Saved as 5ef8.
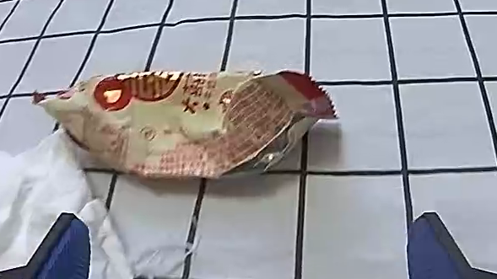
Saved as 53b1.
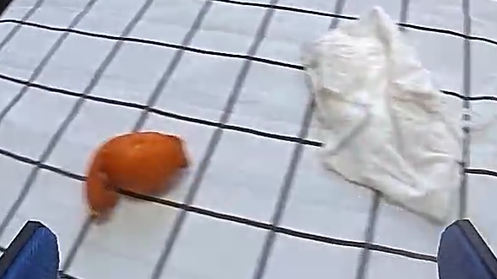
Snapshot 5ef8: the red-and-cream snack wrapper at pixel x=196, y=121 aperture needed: 4.4 centimeters
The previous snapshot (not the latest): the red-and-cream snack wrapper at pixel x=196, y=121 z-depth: 21.1 centimeters
